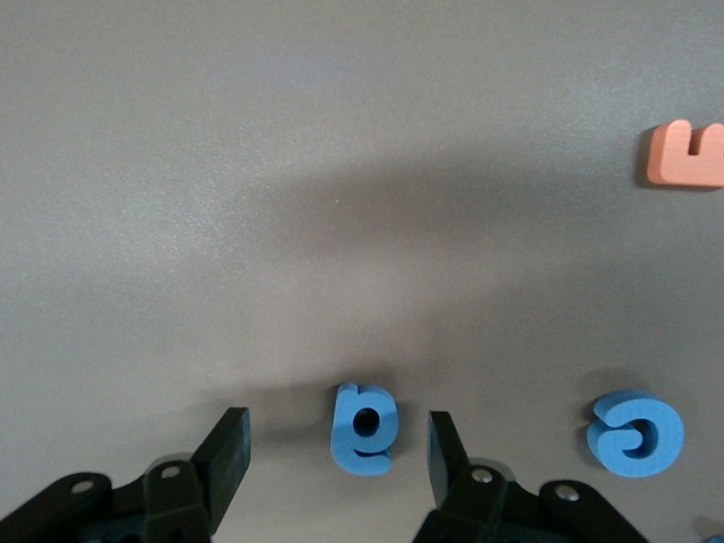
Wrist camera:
1. How far should the hand move laterally to line up with the blue curled letter @ x=641, y=449? Give it in centimeters.
Right by 11.5cm.
2. In the picture from the camera on the wrist, what's the up/down difference between the blue curled letter @ x=641, y=449 and the gripper's direction line? Give it in centimeters.
Down by 0.3cm.
